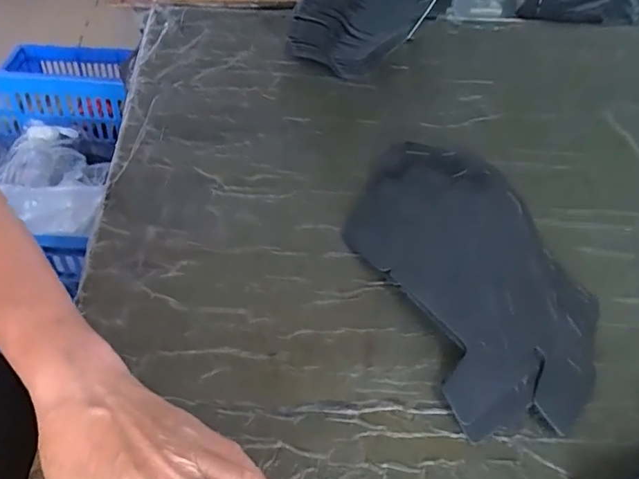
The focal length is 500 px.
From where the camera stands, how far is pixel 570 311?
1.346 feet

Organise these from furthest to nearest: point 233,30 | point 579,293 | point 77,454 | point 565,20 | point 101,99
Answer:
1. point 101,99
2. point 565,20
3. point 233,30
4. point 579,293
5. point 77,454

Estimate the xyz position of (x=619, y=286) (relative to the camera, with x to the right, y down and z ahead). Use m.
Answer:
(0.237, 0.039, 0.438)

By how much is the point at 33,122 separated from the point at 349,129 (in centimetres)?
67.5

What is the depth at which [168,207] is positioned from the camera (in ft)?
1.37

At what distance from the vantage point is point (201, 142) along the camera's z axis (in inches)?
19.09

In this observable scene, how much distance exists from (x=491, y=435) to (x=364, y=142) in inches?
11.24

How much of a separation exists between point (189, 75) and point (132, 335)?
326mm

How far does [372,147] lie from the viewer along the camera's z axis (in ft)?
1.64

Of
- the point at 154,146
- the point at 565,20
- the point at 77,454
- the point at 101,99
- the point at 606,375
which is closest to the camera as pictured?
the point at 77,454

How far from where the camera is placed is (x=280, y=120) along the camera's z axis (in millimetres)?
519

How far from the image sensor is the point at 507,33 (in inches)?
28.36

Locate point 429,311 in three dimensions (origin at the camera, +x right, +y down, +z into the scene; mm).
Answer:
(78, 53, 376)

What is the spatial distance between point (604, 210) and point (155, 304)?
40.6 cm

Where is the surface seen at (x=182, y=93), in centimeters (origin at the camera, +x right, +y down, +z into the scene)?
(-14.8, -15.6, 52.7)

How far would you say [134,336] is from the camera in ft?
1.09

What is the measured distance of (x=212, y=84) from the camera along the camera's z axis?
54.5 centimetres

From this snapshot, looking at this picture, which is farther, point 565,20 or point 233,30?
point 565,20

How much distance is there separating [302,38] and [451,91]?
0.18 metres

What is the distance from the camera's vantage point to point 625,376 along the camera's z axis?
383mm

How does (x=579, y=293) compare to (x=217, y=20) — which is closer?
(x=579, y=293)

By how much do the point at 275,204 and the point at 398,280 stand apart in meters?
0.13

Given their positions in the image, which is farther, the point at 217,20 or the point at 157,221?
the point at 217,20
